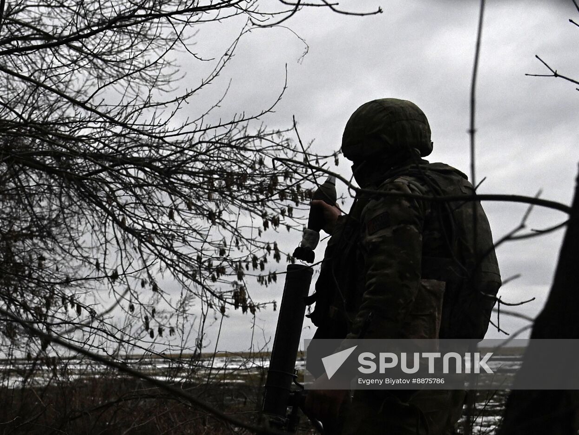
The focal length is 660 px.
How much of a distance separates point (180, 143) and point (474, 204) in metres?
4.29

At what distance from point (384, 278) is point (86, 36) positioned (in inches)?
82.7

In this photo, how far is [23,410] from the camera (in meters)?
5.67

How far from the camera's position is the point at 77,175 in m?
5.40

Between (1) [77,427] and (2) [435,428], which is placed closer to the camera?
(2) [435,428]

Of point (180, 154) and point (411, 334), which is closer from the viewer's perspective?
point (411, 334)

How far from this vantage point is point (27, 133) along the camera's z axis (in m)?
5.08

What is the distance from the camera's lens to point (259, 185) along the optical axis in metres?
5.59

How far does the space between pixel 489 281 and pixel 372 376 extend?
0.60 meters

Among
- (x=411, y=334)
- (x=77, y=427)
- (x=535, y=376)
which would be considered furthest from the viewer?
(x=77, y=427)

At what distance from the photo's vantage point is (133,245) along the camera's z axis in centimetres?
590

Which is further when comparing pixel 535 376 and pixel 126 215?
pixel 126 215

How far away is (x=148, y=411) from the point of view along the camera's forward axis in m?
5.29

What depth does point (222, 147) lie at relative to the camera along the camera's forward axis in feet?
17.6

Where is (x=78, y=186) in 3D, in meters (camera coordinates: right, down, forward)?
(-1.83, -0.27, 5.67)

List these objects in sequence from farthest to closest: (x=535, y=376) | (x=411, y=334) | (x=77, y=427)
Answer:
(x=77, y=427) > (x=411, y=334) > (x=535, y=376)

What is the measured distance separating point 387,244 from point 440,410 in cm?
70

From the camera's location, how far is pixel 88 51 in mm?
4342

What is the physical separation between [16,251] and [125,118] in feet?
6.98

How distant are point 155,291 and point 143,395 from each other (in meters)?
1.44

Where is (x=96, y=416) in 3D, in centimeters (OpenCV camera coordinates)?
(-167, 171, 567)

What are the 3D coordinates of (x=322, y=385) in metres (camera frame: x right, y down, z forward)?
(0.12, 0.62, 2.43)

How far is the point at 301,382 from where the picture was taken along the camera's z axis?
7.22 m
